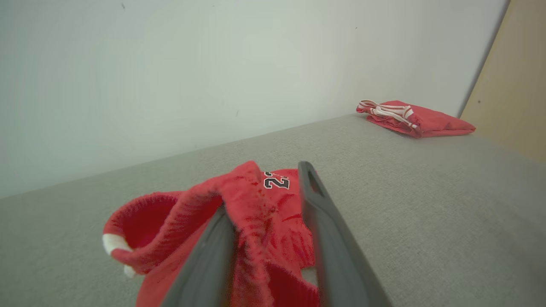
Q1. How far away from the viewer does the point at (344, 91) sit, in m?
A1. It's roughly 0.686 metres from the lens.

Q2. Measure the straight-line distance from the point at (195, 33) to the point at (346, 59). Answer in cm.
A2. Close to 44.0 centimetres.

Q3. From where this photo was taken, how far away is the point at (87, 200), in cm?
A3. The camera is 27.3 centimetres from the point at (87, 200).

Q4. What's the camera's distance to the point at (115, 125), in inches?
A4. I'd estimate 17.9 inches.

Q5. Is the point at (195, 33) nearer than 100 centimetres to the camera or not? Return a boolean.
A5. True

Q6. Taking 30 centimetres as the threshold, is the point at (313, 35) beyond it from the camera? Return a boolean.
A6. True

